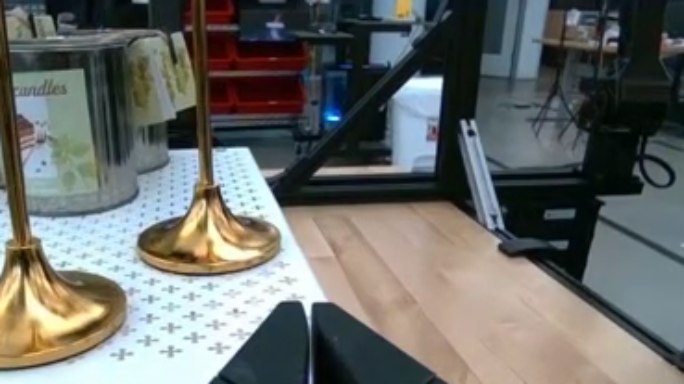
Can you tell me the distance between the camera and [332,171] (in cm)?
86.6

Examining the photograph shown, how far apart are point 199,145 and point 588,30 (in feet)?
17.538

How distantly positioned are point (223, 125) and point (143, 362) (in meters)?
3.802

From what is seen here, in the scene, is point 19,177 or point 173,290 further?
point 173,290

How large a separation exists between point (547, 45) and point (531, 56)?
5.62 inches

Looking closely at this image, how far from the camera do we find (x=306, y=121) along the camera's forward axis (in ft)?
12.635

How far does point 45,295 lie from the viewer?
0.187 metres

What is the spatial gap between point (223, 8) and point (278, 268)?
11.861 ft

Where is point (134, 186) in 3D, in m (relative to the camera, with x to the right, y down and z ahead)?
(-0.123, -0.003, 0.345)

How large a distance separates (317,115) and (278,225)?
11.725 feet

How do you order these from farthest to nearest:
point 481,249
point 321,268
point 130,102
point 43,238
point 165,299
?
point 481,249 > point 321,268 > point 130,102 > point 43,238 > point 165,299

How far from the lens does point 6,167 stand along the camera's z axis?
0.604ft

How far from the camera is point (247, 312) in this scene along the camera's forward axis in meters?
0.221

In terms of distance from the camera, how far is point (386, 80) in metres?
0.762

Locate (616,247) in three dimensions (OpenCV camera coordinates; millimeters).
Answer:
(1250, 264, 2956)

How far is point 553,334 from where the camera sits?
0.500m

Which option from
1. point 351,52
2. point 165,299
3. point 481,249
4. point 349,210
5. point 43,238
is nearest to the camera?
point 165,299

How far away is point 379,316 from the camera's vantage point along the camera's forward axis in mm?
510

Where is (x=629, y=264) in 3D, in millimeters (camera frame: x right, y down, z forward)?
(1225, 319, 2767)

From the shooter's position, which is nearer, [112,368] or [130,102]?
[112,368]

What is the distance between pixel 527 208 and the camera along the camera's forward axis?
844 millimetres

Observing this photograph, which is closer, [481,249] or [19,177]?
[19,177]

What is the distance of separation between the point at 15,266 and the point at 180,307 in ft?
0.202
